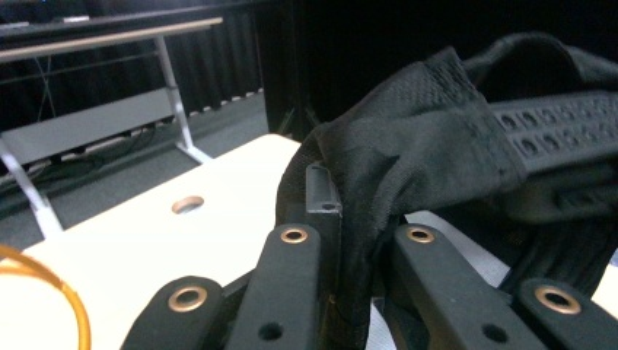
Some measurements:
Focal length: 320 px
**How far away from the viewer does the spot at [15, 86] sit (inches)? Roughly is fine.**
About 57 inches.

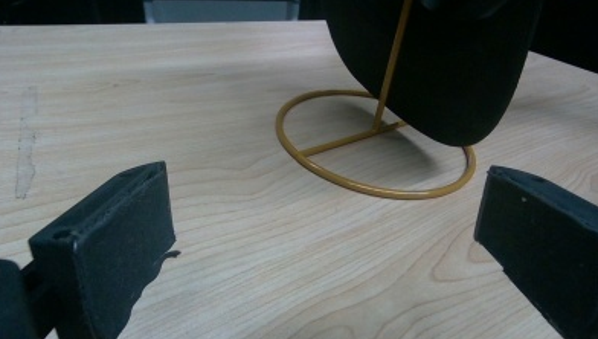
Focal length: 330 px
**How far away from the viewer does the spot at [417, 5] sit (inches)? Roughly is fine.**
About 8 inches.

